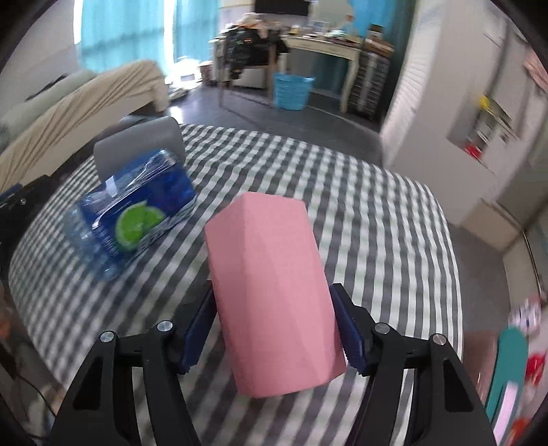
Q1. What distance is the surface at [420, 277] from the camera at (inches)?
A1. 6.5 inches

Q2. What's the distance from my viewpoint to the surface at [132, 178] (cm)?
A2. 12.5 centimetres

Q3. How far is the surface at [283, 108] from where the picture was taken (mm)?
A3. 1666 millimetres

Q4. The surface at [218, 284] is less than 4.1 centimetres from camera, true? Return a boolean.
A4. False

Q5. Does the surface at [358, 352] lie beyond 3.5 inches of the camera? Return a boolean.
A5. False

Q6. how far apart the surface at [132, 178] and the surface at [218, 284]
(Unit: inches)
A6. 4.1 inches

